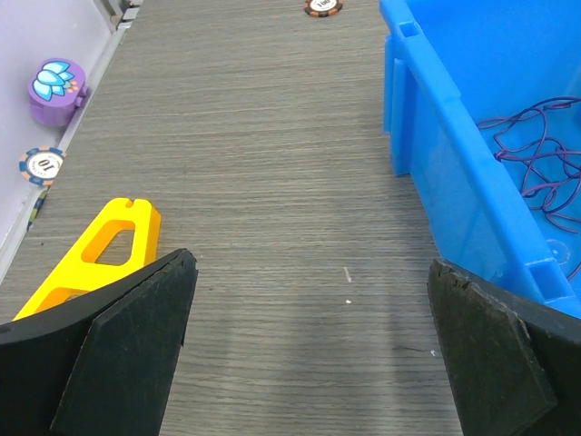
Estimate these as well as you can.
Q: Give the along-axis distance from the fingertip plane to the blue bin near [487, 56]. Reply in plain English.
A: Measured along the approach axis, the fingertips are short of the blue bin near [487, 56] by 5.9 in.
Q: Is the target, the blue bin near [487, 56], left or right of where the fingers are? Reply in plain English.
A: To reach the blue bin near [487, 56], the hand has to go right.
